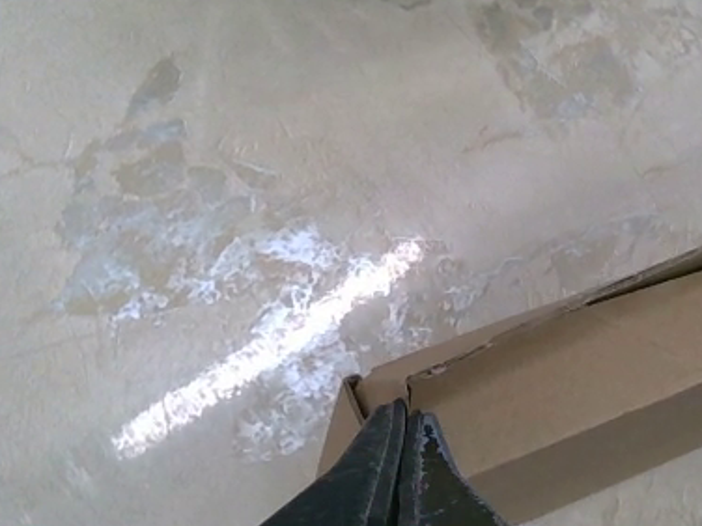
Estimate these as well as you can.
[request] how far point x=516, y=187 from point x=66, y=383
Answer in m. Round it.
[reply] About 0.21 metres.
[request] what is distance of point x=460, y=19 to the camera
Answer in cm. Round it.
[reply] Roughly 37 centimetres.
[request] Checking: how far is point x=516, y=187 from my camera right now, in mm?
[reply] It's 341 millimetres away.
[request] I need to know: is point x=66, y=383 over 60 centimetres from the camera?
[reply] Nope
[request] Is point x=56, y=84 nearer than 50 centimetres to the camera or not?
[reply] Yep
